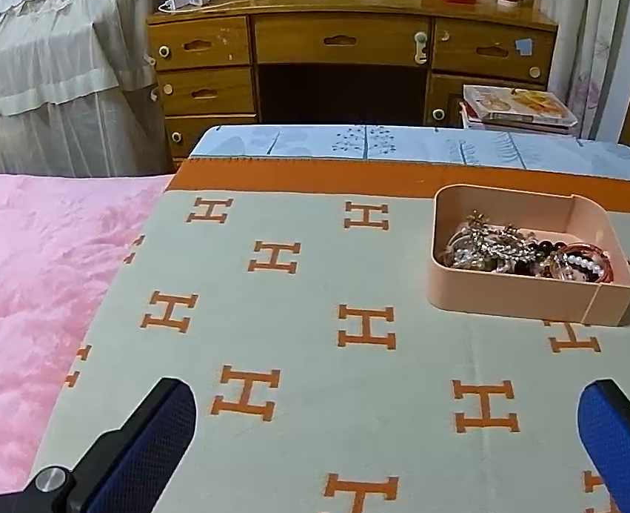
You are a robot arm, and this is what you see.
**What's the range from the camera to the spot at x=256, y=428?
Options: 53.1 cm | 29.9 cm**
29.9 cm

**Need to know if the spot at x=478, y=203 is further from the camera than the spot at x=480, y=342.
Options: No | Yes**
Yes

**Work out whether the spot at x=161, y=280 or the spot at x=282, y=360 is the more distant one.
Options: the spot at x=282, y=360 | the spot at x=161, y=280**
the spot at x=161, y=280

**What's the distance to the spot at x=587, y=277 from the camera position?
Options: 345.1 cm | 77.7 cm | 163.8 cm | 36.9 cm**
36.9 cm

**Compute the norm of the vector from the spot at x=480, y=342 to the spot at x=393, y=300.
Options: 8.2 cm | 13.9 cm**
8.2 cm

